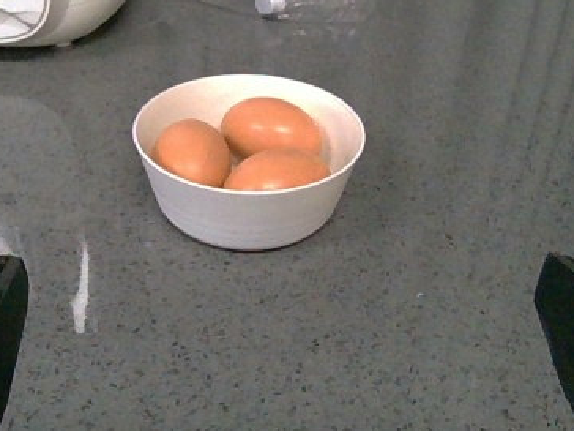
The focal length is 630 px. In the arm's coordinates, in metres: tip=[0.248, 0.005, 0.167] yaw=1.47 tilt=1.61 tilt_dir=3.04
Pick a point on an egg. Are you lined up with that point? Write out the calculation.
Egg: pixel (191, 149)
Going straight down, the gripper lands: below the image
Gap right in the image ≈ -0.023 m
Gap up in the image ≈ 0.198 m
Image right, in the arm's axes = (cos(yaw), sin(yaw)) = (cos(1.47), sin(1.47)) = (0.101, 0.995)
Image up, in the arm's axes = (-sin(yaw), cos(yaw)) = (-0.995, 0.101)
Move = gap right × image right + gap up × image up = -0.023 × (0.101, 0.995) + 0.198 × (-0.995, 0.101) = (-0.199, -0.003) m
Goal = tip + move = (0.248, 0.005) + (-0.199, -0.003) = (0.049, 0.002) m
Length of the move = √((-0.199)² + (-0.003)²) = 0.199 m
Lined up (within 0.02 m)? 0.199 ≥ 0.02, so no
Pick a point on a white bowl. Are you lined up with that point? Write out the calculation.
White bowl: pixel (240, 220)
Going straight down, the gripper lands: below the image
Gap right in the image ≈ 0.001 m
Gap up in the image ≈ 0.159 m
Image right, in the arm's axes = (cos(yaw), sin(yaw)) = (cos(1.47), sin(1.47)) = (0.101, 0.995)
Image up, in the arm's axes = (-sin(yaw), cos(yaw)) = (-0.995, 0.101)
Move = gap right × image right + gap up × image up = 0.001 × (0.101, 0.995) + 0.159 × (-0.995, 0.101) = (-0.158, 0.017) m
Goal = tip + move = (0.248, 0.005) + (-0.158, 0.017) = (0.090, 0.022) m
Length of the move = √((-0.158)² + 0.017²) = 0.159 m
Lined up (within 0.02 m)? 0.159 ≥ 0.02, so no
